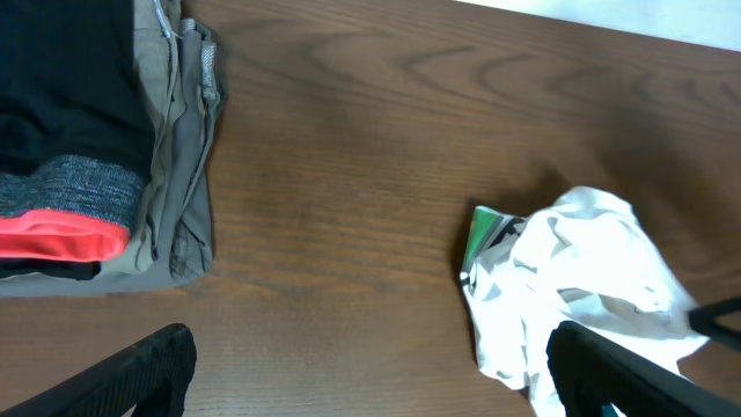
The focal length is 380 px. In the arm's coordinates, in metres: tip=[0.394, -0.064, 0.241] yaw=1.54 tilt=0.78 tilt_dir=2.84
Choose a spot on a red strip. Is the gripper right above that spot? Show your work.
Red strip: pixel (50, 235)
Spot straight below the gripper: (297, 326)
Offset right in the image: about -0.162 m
Offset up in the image: about 0.053 m
Image right, in the arm's axes = (cos(yaw), sin(yaw)) = (cos(1.54), sin(1.54)) = (0.031, 1.000)
Image up, in the arm's axes = (-sin(yaw), cos(yaw)) = (-1.000, 0.031)
Move = offset right * image right + offset up * image up = -0.162 * (0.031, 1.000) + 0.053 * (-1.000, 0.031) = (-0.058, -0.160) m
Goal = tip + move = (0.394, -0.064) + (-0.058, -0.160) = (0.336, -0.224) m
Length of the move = sqrt((-0.058)^2 + (-0.160)^2) = 0.170 m
Lined up (within 0.02 m)? 0.170 >= 0.02, so no
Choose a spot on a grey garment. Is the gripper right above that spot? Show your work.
Grey garment: pixel (183, 247)
Spot straight below the gripper: (297, 326)
Offset right in the image: about -0.097 m
Offset up in the image: about 0.060 m
Image right, in the arm's axes = (cos(yaw), sin(yaw)) = (cos(1.54), sin(1.54)) = (0.031, 1.000)
Image up, in the arm's axes = (-sin(yaw), cos(yaw)) = (-1.000, 0.031)
Move = offset right * image right + offset up * image up = -0.097 * (0.031, 1.000) + 0.060 * (-1.000, 0.031) = (-0.063, -0.095) m
Goal = tip + move = (0.394, -0.064) + (-0.063, -0.095) = (0.331, -0.159) m
Length of the move = sqrt((-0.063)^2 + (-0.095)^2) = 0.114 m
Lined up (within 0.02 m)? 0.114 >= 0.02, so no
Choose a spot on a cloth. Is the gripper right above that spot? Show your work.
Cloth: pixel (564, 264)
Spot straight below the gripper: (297, 326)
Offset right in the image: about 0.226 m
Offset up in the image: about 0.055 m
Image right, in the arm's axes = (cos(yaw), sin(yaw)) = (cos(1.54), sin(1.54)) = (0.031, 1.000)
Image up, in the arm's axes = (-sin(yaw), cos(yaw)) = (-1.000, 0.031)
Move = offset right * image right + offset up * image up = 0.226 * (0.031, 1.000) + 0.055 * (-1.000, 0.031) = (-0.048, 0.228) m
Goal = tip + move = (0.394, -0.064) + (-0.048, 0.228) = (0.346, 0.164) m
Length of the move = sqrt((-0.048)^2 + 0.228^2) = 0.233 m
Lined up (within 0.02 m)? 0.233 >= 0.02, so no
